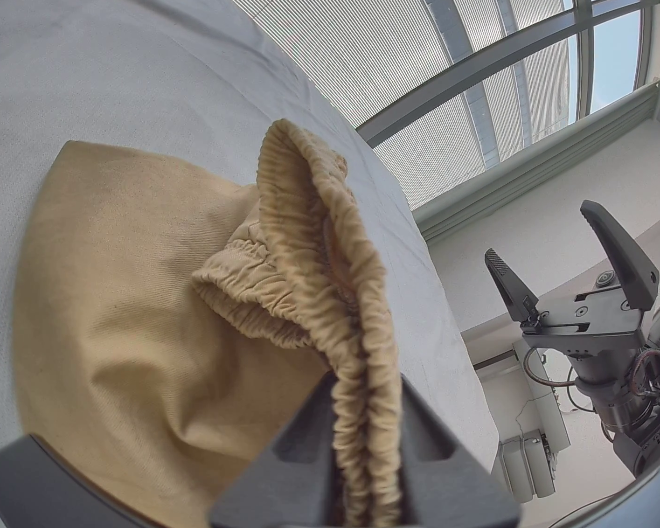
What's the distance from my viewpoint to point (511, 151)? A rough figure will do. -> 129 centimetres
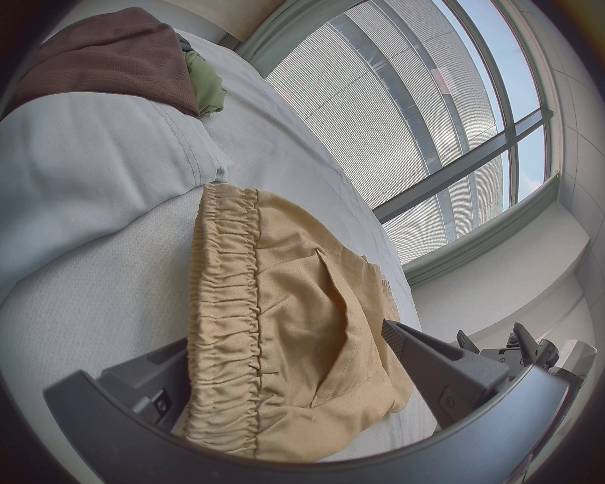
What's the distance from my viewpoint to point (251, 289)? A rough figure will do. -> 8 centimetres
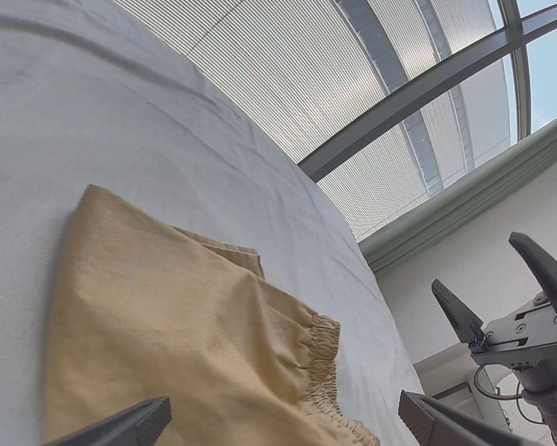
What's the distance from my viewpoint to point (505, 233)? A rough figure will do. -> 142 centimetres
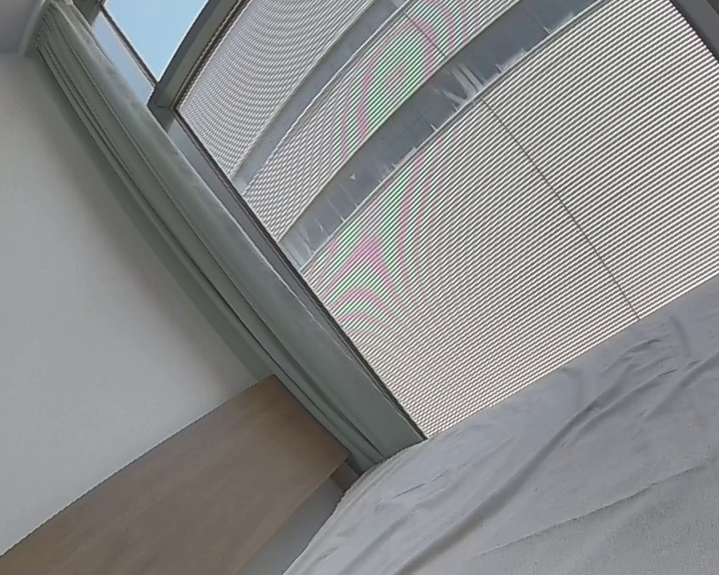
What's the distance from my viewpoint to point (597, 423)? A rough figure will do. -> 56 centimetres
